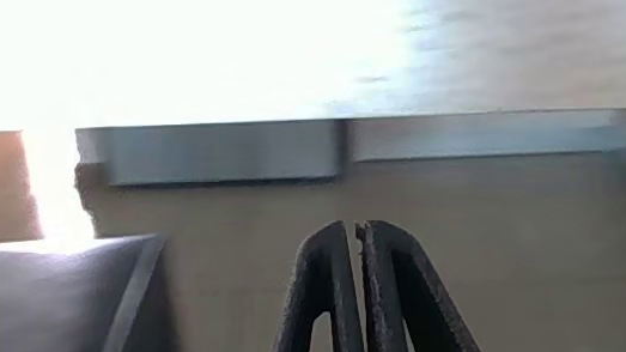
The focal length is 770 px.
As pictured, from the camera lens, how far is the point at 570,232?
1831 mm

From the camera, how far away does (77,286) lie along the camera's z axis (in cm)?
57.9

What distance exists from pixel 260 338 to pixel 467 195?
0.79 m

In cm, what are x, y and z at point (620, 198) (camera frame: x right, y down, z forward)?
(78.6, 6.0, 197.2)

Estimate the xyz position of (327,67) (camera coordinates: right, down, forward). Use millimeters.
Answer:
(4, -27, 203)

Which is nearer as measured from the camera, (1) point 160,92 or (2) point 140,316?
(1) point 160,92

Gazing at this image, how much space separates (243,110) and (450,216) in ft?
5.84

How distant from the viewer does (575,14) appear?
0.653 ft

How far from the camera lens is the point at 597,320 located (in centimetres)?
150.1

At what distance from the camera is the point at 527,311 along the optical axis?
1.54 m

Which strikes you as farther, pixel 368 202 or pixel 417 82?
pixel 368 202

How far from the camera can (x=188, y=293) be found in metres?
1.65

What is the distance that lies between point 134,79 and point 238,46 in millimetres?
29

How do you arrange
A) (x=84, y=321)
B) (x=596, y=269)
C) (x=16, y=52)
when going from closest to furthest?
(x=16, y=52)
(x=84, y=321)
(x=596, y=269)

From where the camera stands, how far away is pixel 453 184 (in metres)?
2.10

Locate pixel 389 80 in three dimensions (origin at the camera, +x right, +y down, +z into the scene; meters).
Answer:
(0.020, -0.024, 0.204)

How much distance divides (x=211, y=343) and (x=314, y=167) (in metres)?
0.78

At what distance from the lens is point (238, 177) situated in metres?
2.15

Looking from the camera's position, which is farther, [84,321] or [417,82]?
[84,321]

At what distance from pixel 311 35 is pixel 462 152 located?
2093 mm

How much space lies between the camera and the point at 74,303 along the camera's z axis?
55.9 cm

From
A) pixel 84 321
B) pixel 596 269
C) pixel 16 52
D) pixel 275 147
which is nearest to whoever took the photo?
pixel 16 52

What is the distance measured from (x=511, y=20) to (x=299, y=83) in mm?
55
